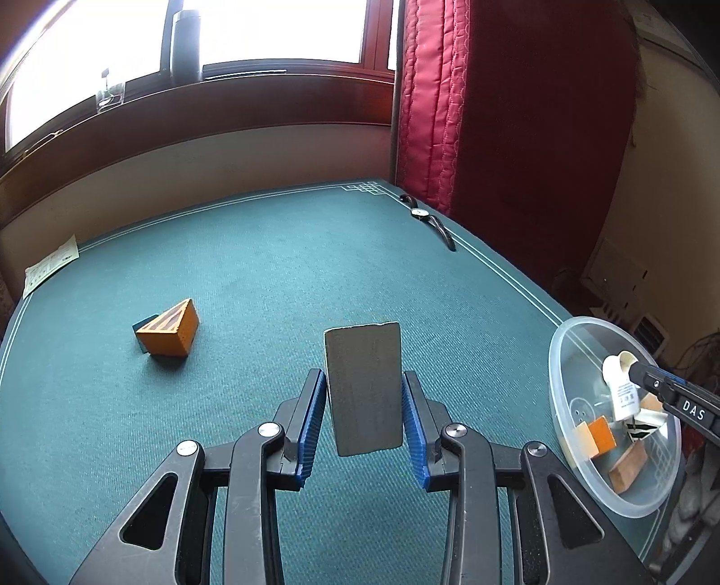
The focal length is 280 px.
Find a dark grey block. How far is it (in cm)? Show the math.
Pixel: (361, 354)
Edges: (328, 392), (400, 387)
Size in pixels = sqrt((400 - 328)^2 + (392 - 387)^2) = 72 px
Physical size: about 2.8 cm
Distance from the camera = focal length * physical size / size in pixels = 280 * 2.8 / 72 = 10.9 cm
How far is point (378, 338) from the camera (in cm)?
10.4
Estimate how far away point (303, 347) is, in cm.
22.0
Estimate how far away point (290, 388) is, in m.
0.19
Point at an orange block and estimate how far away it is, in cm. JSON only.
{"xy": [168, 334], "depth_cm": 17.6}
